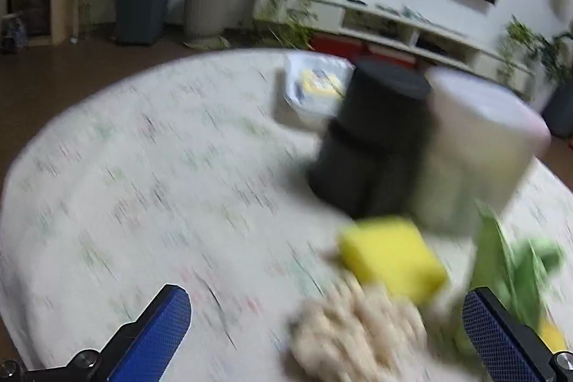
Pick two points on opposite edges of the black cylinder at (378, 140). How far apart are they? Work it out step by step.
Real size ≈ 8.0 cm
Endpoints: (326, 129), (424, 151)
Apparent size = √((424 − 326)² + (151 − 129)²) = 100 px
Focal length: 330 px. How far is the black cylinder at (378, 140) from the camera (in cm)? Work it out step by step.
Distance = focal length × real size / apparent size = 330 × 8.0 / 100 = 26.4 cm
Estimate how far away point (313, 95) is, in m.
0.39
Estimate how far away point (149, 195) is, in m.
0.23
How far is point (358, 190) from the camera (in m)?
0.26
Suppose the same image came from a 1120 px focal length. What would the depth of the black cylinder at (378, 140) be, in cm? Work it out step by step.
Distance = focal length × real size / apparent size = 1120 × 8.0 / 100 = 89.6 cm
